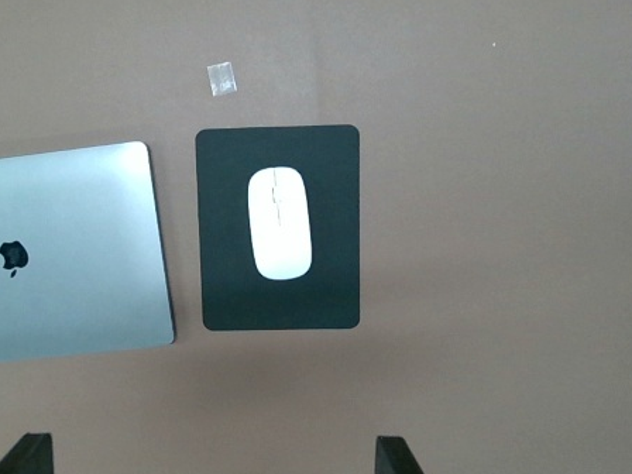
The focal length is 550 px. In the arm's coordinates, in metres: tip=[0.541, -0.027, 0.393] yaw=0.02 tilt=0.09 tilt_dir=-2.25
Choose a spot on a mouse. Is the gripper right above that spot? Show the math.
Mouse: pixel (278, 201)
Spot straight below the gripper: (263, 241)
Offset right in the picture ≈ 0.016 m
Offset up in the picture ≈ 0.040 m
Picture right, in the arm's axes = (cos(yaw), sin(yaw)) = (cos(0.02), sin(0.02)) = (1.000, 0.020)
Picture up, in the arm's axes = (-sin(yaw), cos(yaw)) = (-0.020, 1.000)
Move = offset right × picture right + offset up × picture up = 0.016 × (1.000, 0.020) + 0.040 × (-0.020, 1.000) = (0.015, 0.040) m
Target = tip + move = (0.541, -0.027) + (0.015, 0.040) = (0.556, 0.013) m
Distance to move = √(0.015² + 0.040²) = 0.043 m
Lined up (within 0.02 m)? 0.043 ≥ 0.02, so no
